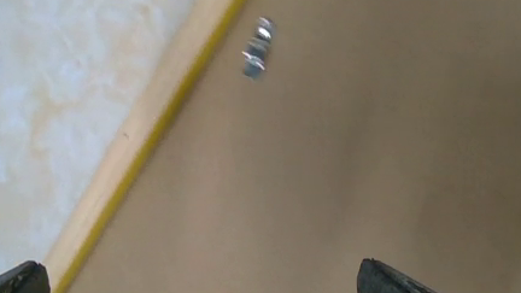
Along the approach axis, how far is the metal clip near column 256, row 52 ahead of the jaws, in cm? The metal clip near column 256, row 52: 10.5 cm.
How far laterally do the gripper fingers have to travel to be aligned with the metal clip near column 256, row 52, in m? 0.021 m to the right, roughly.
